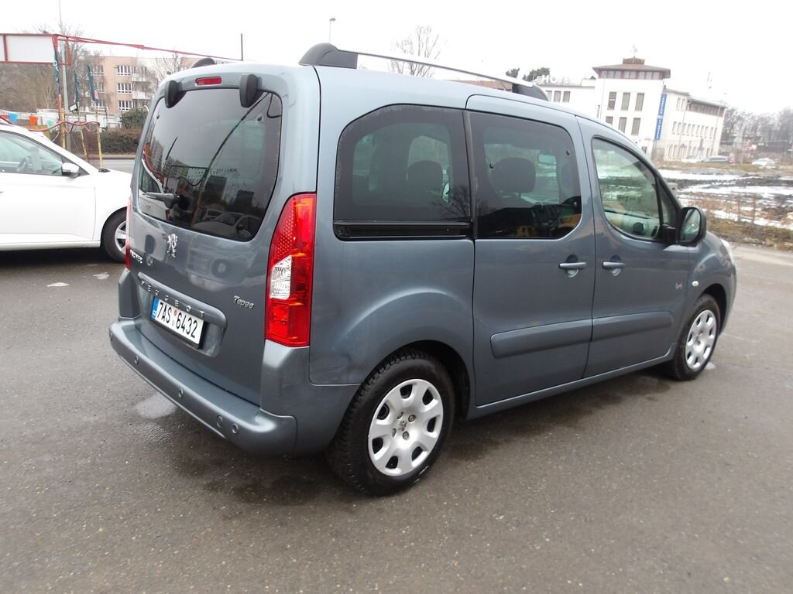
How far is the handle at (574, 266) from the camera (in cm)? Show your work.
Edge pixels: (558, 267), (586, 265)
Physical size ≈ 13.9 cm
Size in the image = √((586 − 558)² + (267 − 265)²) = 28 px
Focal length ≈ 620 px
Distance from the camera = focal length × physical size ÷ size in the image = 620 × 13.9 ÷ 28 = 307.8 cm
